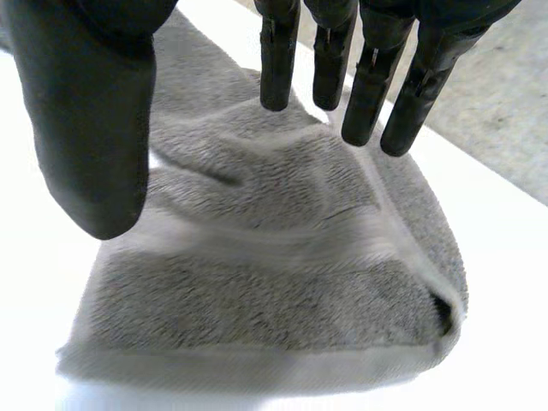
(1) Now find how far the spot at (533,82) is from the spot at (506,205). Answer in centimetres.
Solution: 21.3 centimetres
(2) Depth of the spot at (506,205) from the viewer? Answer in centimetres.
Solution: 51.8 centimetres
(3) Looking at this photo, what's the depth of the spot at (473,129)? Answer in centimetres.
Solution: 61.5 centimetres
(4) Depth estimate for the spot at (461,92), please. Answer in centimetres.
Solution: 61.1 centimetres
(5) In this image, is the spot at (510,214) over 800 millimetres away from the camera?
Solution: no
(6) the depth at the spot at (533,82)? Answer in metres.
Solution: 0.548 metres
